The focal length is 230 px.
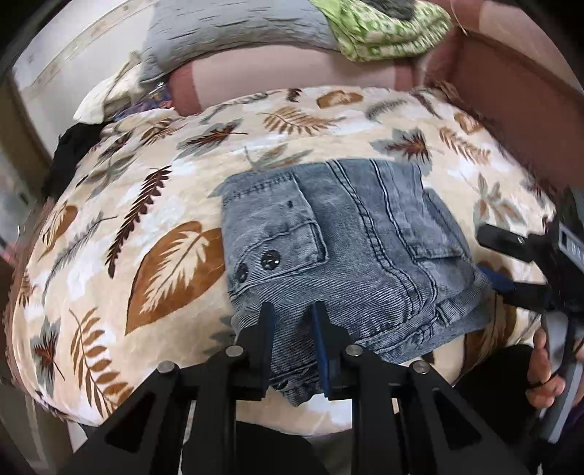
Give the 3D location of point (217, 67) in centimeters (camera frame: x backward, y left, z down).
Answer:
(-45.0, 20.9, -52.3)

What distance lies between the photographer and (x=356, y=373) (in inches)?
2.65

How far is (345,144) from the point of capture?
0.338m

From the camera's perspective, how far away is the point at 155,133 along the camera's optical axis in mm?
452

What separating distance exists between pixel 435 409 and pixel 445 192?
1.045 feet

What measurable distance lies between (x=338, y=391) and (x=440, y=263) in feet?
0.439

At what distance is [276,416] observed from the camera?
0.524 ft

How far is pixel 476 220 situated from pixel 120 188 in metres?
0.599

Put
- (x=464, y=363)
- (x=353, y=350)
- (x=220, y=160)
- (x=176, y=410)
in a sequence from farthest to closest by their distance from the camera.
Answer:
(x=220, y=160) > (x=464, y=363) > (x=353, y=350) > (x=176, y=410)

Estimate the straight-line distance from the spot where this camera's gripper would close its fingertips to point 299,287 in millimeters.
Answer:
14

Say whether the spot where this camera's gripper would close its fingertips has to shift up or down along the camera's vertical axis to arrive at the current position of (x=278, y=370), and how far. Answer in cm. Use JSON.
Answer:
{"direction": "down", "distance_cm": 3.3}

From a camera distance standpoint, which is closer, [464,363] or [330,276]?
[330,276]

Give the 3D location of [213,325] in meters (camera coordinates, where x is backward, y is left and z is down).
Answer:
(-0.186, 0.070, 0.066)

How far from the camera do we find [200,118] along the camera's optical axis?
47.1 centimetres

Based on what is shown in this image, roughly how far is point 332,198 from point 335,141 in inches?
8.56

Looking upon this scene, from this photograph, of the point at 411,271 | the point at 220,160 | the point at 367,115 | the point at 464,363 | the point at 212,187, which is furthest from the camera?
the point at 367,115

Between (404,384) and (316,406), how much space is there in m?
0.133

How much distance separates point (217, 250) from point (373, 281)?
0.166 m

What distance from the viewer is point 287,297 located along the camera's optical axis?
13.1 cm

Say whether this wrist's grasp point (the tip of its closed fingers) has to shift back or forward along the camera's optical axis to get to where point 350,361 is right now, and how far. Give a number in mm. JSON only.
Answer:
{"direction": "back", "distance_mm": 61}

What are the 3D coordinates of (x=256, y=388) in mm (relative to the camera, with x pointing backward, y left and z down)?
(-63, 11, 44)

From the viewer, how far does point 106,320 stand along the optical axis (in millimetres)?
188

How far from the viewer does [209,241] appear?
0.793ft

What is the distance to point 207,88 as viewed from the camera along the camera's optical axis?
488mm

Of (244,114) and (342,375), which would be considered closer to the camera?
(342,375)

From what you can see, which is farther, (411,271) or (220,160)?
(220,160)

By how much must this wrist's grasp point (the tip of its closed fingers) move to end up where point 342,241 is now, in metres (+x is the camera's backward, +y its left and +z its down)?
(-0.024, -0.036, -0.042)
